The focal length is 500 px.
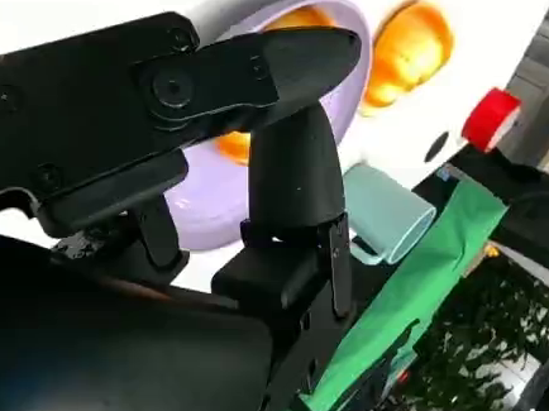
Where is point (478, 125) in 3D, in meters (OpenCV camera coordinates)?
(0.321, -0.125, 0.774)

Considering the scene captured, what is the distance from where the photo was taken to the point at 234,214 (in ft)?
1.284

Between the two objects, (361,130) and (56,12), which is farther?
(361,130)

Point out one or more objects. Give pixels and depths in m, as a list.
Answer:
- plate [199, 219]: 0.360 m
- mug [383, 219]: 0.521 m

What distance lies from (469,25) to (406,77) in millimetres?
198

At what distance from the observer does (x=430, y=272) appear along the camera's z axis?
1054 millimetres

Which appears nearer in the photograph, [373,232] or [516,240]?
[373,232]

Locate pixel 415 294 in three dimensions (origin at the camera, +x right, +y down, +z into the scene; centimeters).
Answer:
(29.4, 18.5, 102.9)

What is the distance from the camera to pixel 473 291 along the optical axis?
4.117 m

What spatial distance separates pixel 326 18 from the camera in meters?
0.313

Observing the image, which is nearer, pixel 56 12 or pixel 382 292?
pixel 56 12

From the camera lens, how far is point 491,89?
2.519ft

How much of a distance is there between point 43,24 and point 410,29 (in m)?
0.283

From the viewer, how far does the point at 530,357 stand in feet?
13.689

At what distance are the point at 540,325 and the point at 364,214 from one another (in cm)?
420.2

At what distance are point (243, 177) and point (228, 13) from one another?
139mm

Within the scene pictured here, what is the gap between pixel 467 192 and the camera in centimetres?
116.8

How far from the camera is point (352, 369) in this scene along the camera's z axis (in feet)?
3.182
